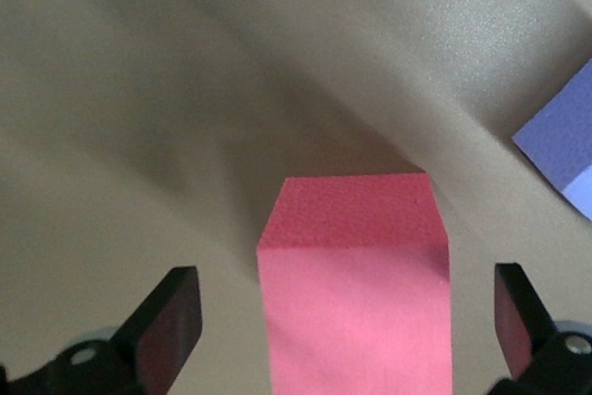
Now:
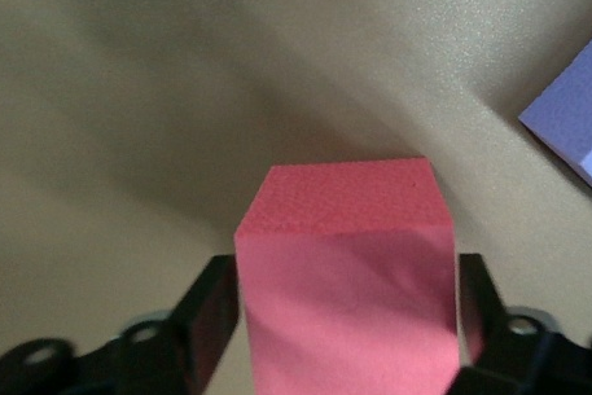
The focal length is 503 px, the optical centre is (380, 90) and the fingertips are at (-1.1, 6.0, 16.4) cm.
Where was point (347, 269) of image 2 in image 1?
[355, 280]
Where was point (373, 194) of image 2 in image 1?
[378, 210]
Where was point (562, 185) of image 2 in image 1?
[551, 200]
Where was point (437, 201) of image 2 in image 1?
[435, 218]
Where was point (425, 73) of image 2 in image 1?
[427, 95]
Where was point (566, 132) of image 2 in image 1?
[552, 160]
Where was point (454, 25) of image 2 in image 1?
[454, 53]
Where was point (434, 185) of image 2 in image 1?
[433, 202]
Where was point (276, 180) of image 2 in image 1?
[291, 193]
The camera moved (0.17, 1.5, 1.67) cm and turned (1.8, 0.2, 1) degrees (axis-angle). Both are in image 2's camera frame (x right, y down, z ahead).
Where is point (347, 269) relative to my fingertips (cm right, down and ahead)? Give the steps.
Same point in image 1: (355, 280)
Lens distortion: small
Corrected for the turn = (355, 280) rotated by (-1.8, -0.2, -1) degrees = (356, 299)
Parallax in y = 299 - 269 = 30 px
Pixels from centre = 299 - 90 = 209 px
Depth = (focal length * move down - pixels from centre * move ahead) / parallax = (503 * 1.5 - 209 * 1.67) / 30 = (754.5 - 349.03) / 30 = 405.47 / 30 = 13.5 cm
Right of the camera = (x - centre x) * depth / focal length = (347 - 380) * 13.5 / 503 = -0.9 cm
Down from the camera = (y - centre y) * depth / focal length = (269 - 90) * 13.5 / 503 = 4.8 cm
From the fingertips = (right, down, depth) - fingertips = (-0.9, 4.8, 13.5) - (-1.1, 6.0, 16.4) = (0.2, -1.2, -2.9) cm
Between the fingers? maybe
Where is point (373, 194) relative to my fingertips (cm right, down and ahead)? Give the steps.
Same point in image 1: (378, 210)
Lens distortion: small
Corrected for the turn = (378, 210) rotated by (-1.8, -0.2, -1) degrees = (378, 227)
Parallax in y = 227 - 194 = 33 px
Pixels from centre = 227 - 90 = 137 px
Depth = (focal length * move down - pixels from centre * move ahead) / parallax = (503 * 1.5 - 137 * 1.67) / 33 = (754.5 - 228.79) / 33 = 525.71 / 33 = 15.9 cm
Right of the camera = (x - centre x) * depth / focal length = (373 - 380) * 15.9 / 503 = -0.2 cm
Down from the camera = (y - centre y) * depth / focal length = (194 - 90) * 15.9 / 503 = 3.3 cm
From the fingertips = (right, down, depth) - fingertips = (-0.2, 3.3, 15.9) - (-1.1, 6.0, 16.4) = (0.9, -2.7, -0.5) cm
Between the fingers? no
